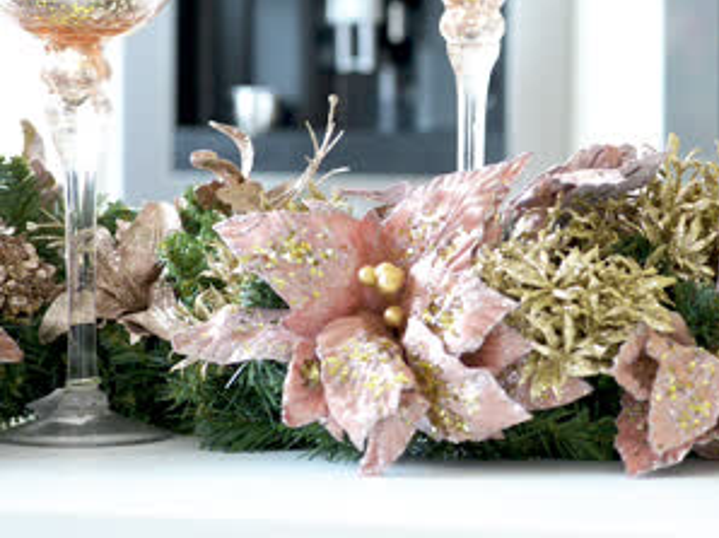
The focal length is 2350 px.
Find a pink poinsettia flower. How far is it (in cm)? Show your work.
Position in the image: (384, 314)
Opposite edges: (218, 232), (527, 413)
Span in the image = sqrt((527 - 218)**2 + (413 - 232)**2) = 358 px
Physical span ~ 17.0 cm
Distance from the camera = focal length * physical span / span in the image = 2350 * 17.0 / 358 = 111.6 cm
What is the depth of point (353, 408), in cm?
108.5
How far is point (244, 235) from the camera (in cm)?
111.6
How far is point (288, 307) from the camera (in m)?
1.155
